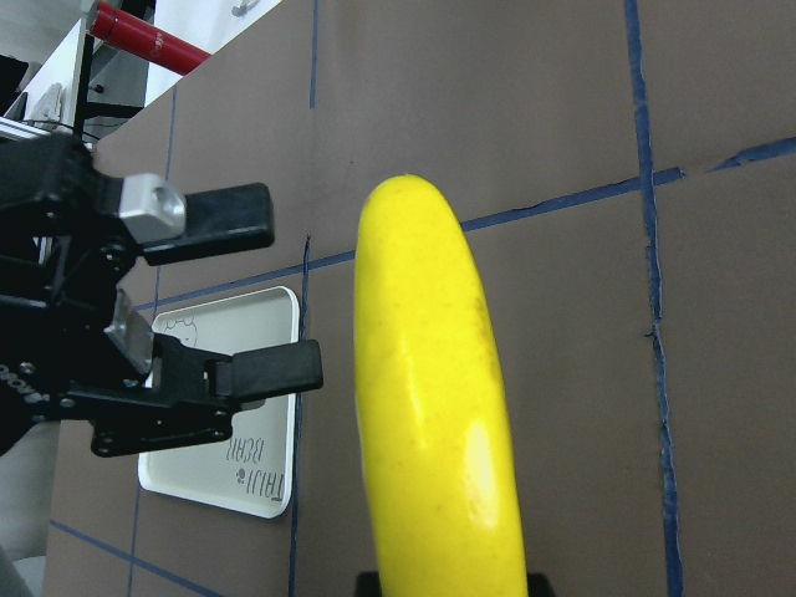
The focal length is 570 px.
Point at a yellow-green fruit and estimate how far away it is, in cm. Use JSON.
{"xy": [438, 460], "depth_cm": 13.4}
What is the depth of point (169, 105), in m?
1.04
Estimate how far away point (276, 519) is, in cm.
65.4
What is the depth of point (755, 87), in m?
0.38
